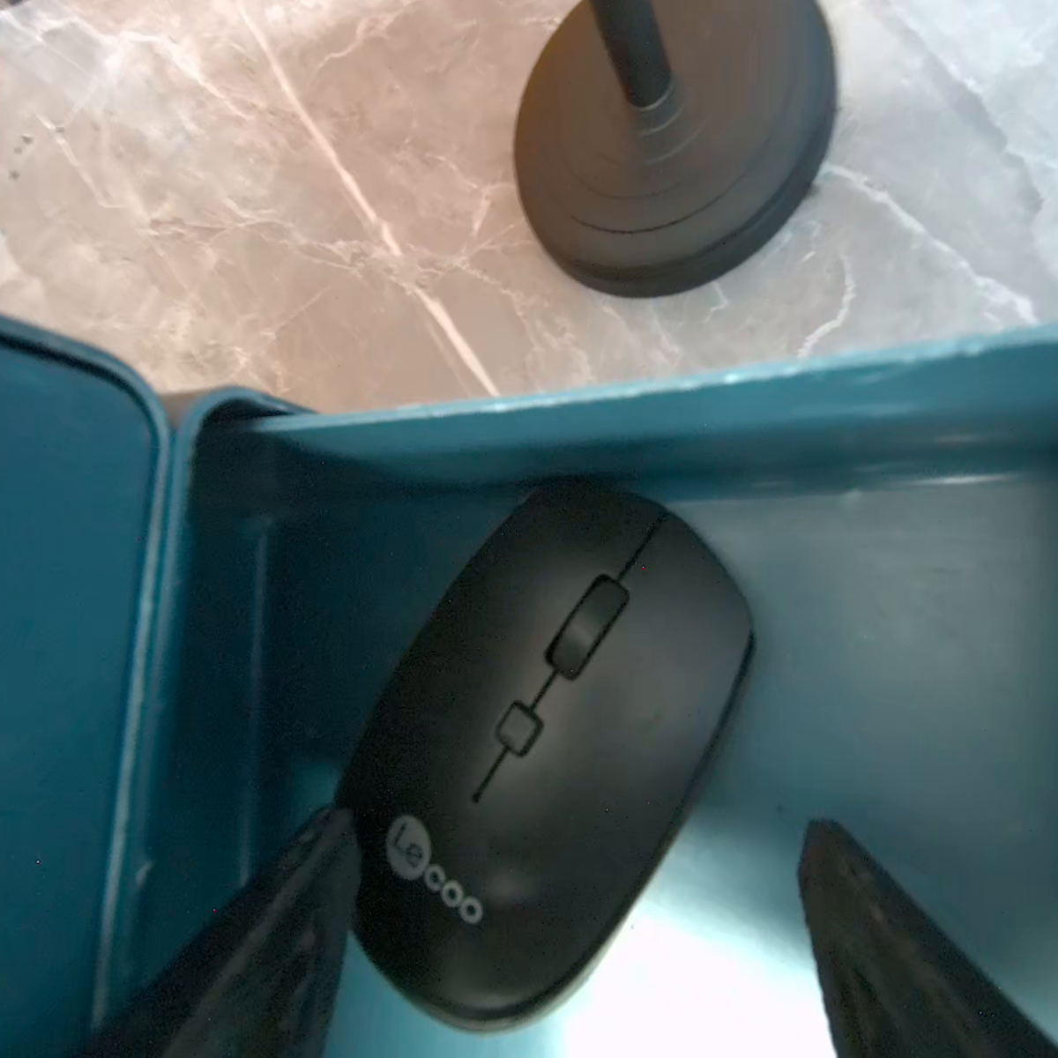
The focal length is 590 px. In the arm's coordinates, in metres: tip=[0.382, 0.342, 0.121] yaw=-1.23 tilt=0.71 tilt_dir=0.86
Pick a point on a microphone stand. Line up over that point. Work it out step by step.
Microphone stand: at (669, 155)
Where the gripper would land: (712, 732)
Error right in the picture ≈ -0.006 m
Error up in the picture ≈ 0.175 m
Picture right, in the arm's axes = (cos(yaw), sin(yaw)) = (cos(-1.23), sin(-1.23)) = (0.334, -0.942)
Picture up, in the arm's axes = (-sin(yaw), cos(yaw)) = (0.942, 0.334)
Move = error right × picture right + error up × picture up = -0.006 × (0.334, -0.942) + 0.175 × (0.942, 0.334) = (0.163, 0.064) m
New position = tip + move = (0.382, 0.342) + (0.163, 0.064) = (0.545, 0.406) m
Length of the move = √(0.163² + 0.064²) = 0.175 m
Lined up to begin with (within 0.02 m)? 0.175 ≥ 0.02, so no
